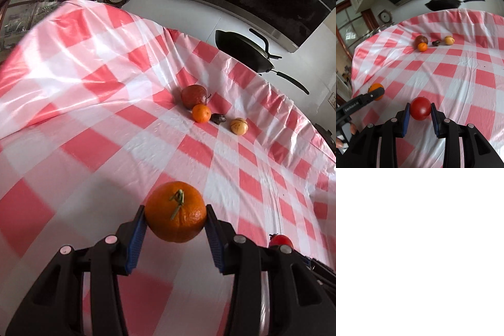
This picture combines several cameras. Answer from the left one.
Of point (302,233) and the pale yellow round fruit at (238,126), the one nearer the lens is point (302,233).
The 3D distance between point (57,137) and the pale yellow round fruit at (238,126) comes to 37.9 cm.
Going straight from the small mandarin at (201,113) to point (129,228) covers 28.2 cm.
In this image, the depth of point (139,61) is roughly 25.8 cm.
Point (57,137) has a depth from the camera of 15.7 cm.
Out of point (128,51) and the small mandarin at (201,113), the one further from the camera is the small mandarin at (201,113).
